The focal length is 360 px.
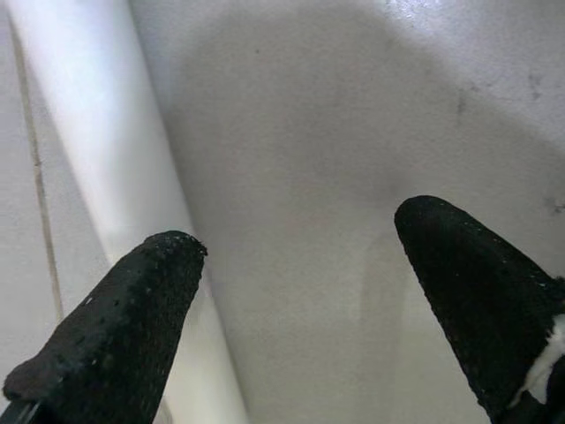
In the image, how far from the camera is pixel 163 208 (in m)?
0.104

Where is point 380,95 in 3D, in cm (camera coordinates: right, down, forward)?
(2.7, -3.6, 10.8)

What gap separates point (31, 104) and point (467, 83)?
13.8 centimetres

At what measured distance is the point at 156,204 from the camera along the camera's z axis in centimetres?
10.4

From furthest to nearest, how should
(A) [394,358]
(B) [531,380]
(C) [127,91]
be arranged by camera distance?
(A) [394,358], (C) [127,91], (B) [531,380]

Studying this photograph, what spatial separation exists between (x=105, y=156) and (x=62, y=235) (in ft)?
0.194

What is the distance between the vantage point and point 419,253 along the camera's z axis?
0.091 m

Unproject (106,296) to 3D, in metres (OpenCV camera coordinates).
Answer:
(-0.034, 0.015, 0.067)

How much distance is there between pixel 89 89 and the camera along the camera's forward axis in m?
0.097

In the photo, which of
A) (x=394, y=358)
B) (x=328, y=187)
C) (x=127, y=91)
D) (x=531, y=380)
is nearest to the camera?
(x=531, y=380)

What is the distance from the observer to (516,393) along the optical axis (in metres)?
0.060

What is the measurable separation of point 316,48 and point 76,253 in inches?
4.52

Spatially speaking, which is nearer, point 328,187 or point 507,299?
point 507,299

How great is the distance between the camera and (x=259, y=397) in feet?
0.511

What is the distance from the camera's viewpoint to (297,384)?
0.503 ft

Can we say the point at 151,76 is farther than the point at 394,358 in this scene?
No

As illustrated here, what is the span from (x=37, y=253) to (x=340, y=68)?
0.131 m

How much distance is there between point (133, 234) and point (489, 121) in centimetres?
11.0

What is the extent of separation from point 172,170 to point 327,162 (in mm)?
48

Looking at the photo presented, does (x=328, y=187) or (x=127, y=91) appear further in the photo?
(x=328, y=187)

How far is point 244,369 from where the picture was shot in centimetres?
15.1

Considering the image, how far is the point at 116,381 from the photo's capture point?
5.9 cm

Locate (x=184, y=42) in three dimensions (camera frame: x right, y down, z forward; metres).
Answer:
(-0.031, -0.051, 0.107)
